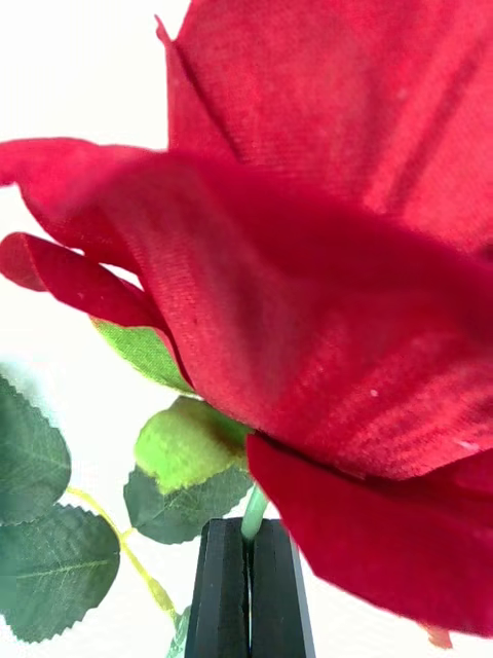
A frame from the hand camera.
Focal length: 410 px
What's the depth of the spot at pixel (x=135, y=69) in this frame (cm)? Digits only.
11.5

Is the separation between the spot at pixel (x=104, y=6) and the camera under 20 cm?
yes

Depth estimate for the spot at pixel (x=146, y=65), please. In cm, please. Digits only.
11.5

How far does the camera sit from the spot at pixel (x=86, y=57) (cm)? Digits only.
11.4

what is distance of the spot at pixel (x=76, y=85) to the camera
In cm, please. Digits only.
11.6

